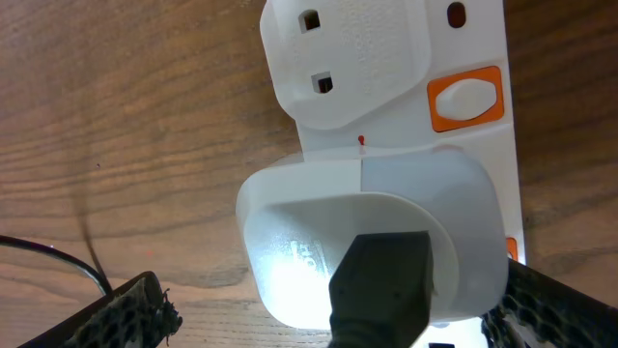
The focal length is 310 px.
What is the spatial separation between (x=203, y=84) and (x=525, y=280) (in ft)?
0.45

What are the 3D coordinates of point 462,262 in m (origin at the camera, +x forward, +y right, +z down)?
(0.070, 0.035, 0.020)

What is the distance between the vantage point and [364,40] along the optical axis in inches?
3.55

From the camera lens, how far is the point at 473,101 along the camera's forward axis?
0.295 ft

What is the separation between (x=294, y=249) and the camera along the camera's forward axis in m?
0.08

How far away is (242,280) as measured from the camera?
0.543 ft

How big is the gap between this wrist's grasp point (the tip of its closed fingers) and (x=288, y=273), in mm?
13

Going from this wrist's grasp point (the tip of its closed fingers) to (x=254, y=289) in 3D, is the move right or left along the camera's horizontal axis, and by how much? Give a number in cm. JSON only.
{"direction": "left", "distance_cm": 2.7}

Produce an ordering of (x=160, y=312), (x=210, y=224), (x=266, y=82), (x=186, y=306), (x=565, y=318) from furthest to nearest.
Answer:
(x=186, y=306), (x=210, y=224), (x=266, y=82), (x=160, y=312), (x=565, y=318)

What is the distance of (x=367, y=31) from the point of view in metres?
0.09

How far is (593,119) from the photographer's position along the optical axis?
0.334 feet

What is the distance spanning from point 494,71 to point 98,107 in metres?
0.18

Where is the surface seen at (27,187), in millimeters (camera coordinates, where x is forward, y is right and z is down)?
(199, -179, 9)

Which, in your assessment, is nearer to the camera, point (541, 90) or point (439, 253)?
point (439, 253)

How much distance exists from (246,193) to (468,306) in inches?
2.44

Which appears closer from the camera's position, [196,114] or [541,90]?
[541,90]

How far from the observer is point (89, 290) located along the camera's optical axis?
0.685ft

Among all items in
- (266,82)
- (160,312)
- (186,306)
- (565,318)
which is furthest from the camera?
(186,306)

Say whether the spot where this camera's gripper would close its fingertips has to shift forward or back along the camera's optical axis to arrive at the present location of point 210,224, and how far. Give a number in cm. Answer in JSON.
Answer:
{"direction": "forward", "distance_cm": 6.7}

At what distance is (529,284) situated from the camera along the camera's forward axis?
73 mm

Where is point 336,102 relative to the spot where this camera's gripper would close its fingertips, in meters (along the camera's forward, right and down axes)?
(0.003, 0.010, -0.056)

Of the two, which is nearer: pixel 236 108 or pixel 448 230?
pixel 448 230

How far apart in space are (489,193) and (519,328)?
1.40 inches

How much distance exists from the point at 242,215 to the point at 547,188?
0.11 metres

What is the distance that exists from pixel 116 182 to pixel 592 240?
0.718 ft

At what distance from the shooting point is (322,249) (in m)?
0.08

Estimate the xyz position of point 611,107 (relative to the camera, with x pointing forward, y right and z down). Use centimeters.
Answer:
(10.0, 9.8, -2.1)
